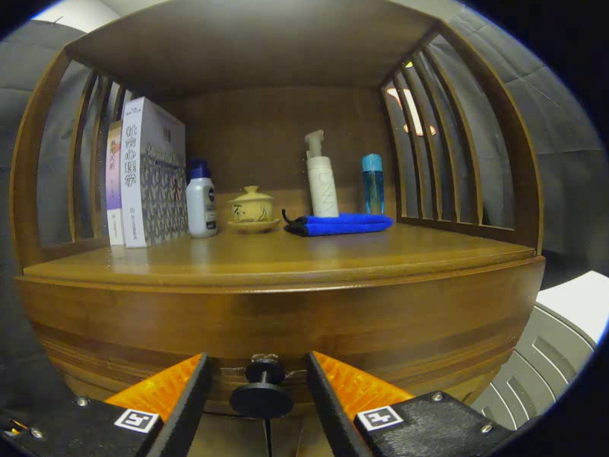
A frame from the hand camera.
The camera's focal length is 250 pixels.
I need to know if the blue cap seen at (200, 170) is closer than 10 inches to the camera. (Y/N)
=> N
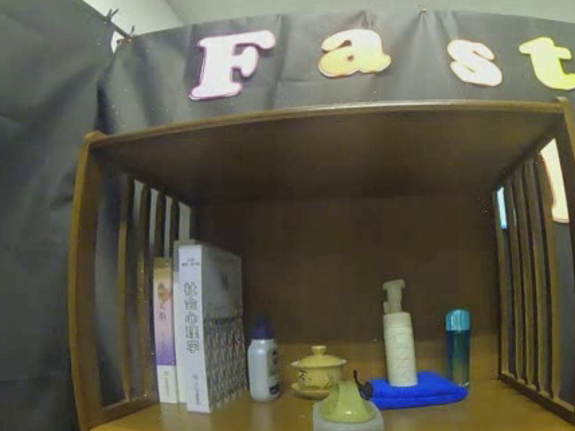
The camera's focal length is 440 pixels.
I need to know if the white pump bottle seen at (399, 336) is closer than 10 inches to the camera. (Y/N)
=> N
